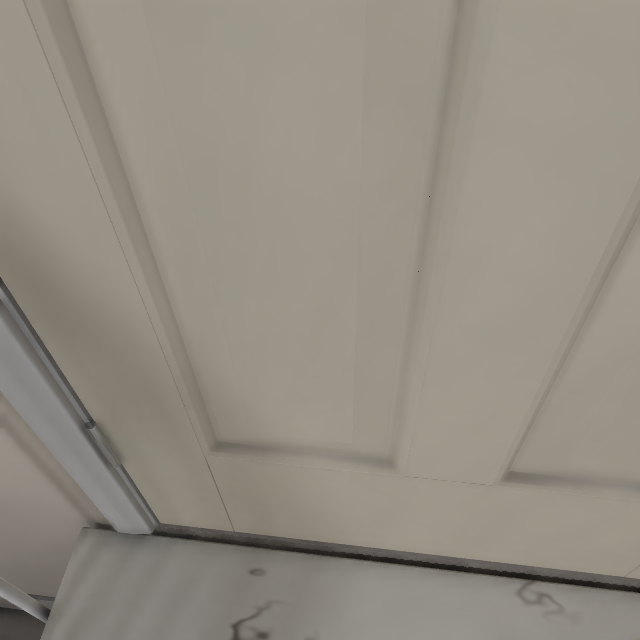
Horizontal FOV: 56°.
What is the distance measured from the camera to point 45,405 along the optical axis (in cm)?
56.1

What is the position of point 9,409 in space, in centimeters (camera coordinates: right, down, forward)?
(-31.2, 9.0, 60.6)

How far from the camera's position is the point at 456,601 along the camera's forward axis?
2.514 feet

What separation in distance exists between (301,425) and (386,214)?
27.2 centimetres

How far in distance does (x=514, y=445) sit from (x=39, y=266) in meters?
0.420

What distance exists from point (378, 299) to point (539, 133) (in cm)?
16.0

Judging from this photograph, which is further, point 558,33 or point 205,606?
point 205,606

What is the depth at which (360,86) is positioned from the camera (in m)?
0.292

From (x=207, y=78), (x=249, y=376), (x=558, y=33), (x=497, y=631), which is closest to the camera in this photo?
(x=558, y=33)

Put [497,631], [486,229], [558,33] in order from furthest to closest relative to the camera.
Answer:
[497,631]
[486,229]
[558,33]

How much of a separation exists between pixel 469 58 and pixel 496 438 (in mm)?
355

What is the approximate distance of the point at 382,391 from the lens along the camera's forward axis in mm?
515

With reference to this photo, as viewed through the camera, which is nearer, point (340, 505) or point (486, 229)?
point (486, 229)

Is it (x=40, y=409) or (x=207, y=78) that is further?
(x=40, y=409)

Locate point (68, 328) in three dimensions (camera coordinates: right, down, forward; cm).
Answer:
(-20.1, 0.7, 48.1)

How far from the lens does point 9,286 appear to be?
0.447 m

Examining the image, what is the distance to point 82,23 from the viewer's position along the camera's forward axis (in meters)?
0.293

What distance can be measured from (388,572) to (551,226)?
1.946ft

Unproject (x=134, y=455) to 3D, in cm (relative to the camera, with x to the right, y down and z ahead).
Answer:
(-20.4, 14.9, 66.1)

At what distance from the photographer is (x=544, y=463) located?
0.575m

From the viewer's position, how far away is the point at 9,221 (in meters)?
0.392

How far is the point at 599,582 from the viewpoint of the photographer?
31.17 inches

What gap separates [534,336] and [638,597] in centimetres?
54.7
